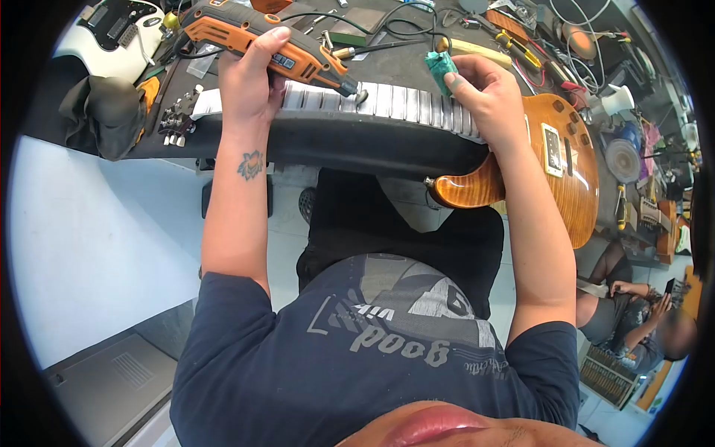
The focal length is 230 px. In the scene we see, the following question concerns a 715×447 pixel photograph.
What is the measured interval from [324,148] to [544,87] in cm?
52.8

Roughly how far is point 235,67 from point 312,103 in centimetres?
11.4

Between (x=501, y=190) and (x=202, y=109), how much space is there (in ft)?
1.524

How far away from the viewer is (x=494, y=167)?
0.282 metres

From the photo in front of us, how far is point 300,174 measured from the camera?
105.0 centimetres

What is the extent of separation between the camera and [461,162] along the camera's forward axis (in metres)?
0.333

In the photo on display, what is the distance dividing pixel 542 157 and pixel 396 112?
0.260 meters

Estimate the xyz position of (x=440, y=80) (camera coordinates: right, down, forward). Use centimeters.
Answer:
(9.7, -17.3, 22.7)

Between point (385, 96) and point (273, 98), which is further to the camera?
point (385, 96)

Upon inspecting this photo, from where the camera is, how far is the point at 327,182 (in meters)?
0.580

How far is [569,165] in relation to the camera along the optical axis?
11.05 inches

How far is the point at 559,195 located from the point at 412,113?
29.3 cm

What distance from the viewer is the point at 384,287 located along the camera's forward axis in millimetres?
329

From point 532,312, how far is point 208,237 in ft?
1.535

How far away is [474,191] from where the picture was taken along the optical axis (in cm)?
28.2

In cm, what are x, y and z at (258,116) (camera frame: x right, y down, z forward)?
(-11.3, -11.6, 21.4)

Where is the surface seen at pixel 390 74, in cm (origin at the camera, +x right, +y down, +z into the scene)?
(5.0, -25.1, 32.9)

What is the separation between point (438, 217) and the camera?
42.87 inches

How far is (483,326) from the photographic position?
25.9cm

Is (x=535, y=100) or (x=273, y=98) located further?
(x=535, y=100)
